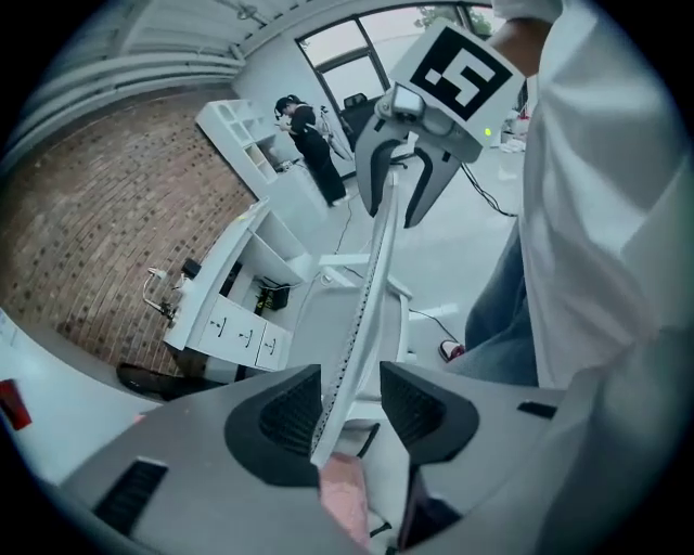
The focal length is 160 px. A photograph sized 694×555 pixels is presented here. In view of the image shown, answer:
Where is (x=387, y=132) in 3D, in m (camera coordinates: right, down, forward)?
(0.037, -0.140, 0.124)

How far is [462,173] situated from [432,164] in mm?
2266

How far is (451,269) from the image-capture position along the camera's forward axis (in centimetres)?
102.0

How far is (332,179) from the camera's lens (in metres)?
1.963

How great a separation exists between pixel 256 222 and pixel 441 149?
4.249 feet

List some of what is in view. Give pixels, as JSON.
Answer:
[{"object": "red brick wall", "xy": [98, 217]}]

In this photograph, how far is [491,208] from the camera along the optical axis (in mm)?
1131

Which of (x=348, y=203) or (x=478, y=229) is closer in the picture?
(x=478, y=229)

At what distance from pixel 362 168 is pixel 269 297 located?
1.730 meters

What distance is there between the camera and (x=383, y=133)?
12.5cm

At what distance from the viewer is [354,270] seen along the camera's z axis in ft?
4.516

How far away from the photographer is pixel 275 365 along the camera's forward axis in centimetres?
102.3

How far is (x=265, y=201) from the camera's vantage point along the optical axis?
45.80 inches

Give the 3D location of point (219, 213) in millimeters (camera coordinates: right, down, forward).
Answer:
(-1314, -666, 1340)

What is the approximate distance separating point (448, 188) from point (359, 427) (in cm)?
224.9

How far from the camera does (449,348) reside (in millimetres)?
739

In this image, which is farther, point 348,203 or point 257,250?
point 348,203

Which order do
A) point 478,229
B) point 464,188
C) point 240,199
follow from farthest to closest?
point 240,199 > point 464,188 > point 478,229
